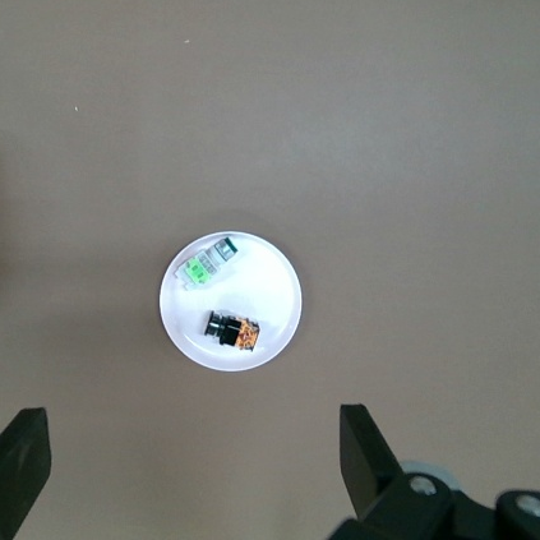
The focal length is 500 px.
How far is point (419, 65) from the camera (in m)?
0.626
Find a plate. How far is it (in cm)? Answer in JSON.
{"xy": [255, 287], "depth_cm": 65.5}
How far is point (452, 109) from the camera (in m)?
0.629
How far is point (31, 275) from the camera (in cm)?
66.6
